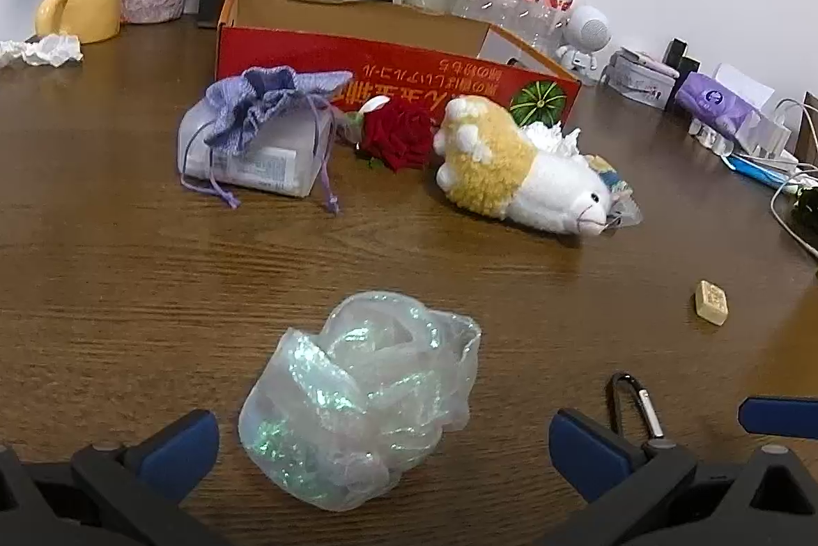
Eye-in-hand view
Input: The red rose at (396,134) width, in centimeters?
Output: about 5.2 cm
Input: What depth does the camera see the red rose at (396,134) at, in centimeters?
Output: about 36.2 cm
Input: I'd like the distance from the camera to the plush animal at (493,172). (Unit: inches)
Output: about 12.3 in
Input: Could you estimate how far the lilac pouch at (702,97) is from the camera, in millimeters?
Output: about 698 mm
